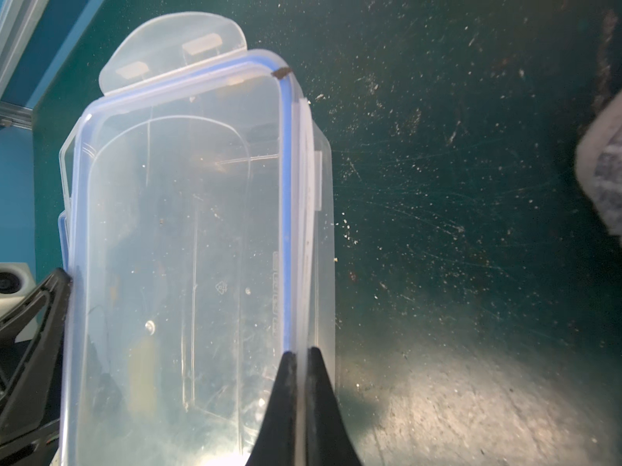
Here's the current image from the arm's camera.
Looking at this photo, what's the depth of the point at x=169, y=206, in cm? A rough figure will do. 15 centimeters.
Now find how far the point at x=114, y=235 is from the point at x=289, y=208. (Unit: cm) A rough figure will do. 12 centimeters.
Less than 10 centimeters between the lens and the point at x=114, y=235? Nope.
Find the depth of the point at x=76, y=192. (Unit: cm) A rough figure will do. 14 centimeters.
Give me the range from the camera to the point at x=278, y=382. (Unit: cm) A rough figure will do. 8 centimeters.
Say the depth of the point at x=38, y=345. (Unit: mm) 135 millimeters.
